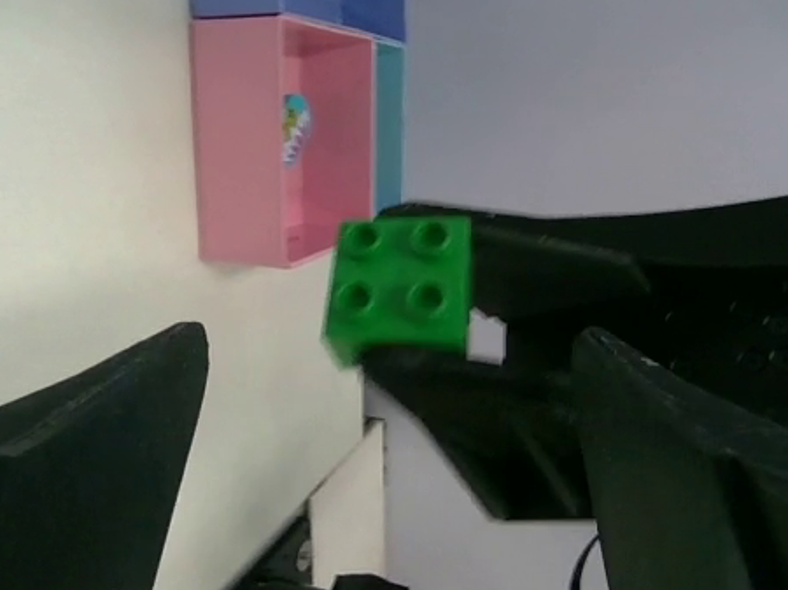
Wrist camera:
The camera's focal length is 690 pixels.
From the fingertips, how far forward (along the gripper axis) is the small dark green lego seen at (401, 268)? Still 1.5cm.
